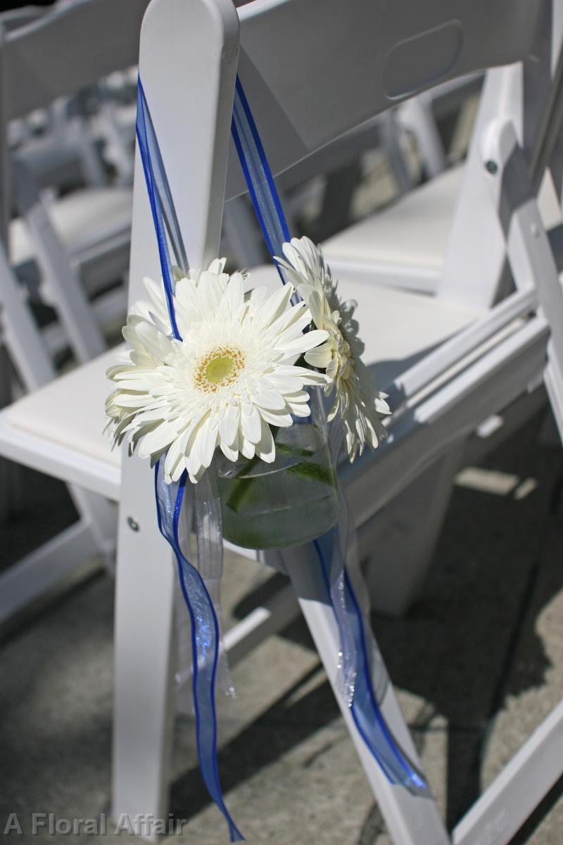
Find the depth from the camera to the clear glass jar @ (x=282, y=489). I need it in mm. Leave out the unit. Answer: 669
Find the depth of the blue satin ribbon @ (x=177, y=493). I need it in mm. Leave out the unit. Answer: 667
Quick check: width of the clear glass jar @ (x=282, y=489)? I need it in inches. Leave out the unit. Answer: 2.5
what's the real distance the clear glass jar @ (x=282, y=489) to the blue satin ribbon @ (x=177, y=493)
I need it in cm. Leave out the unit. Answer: 5.0
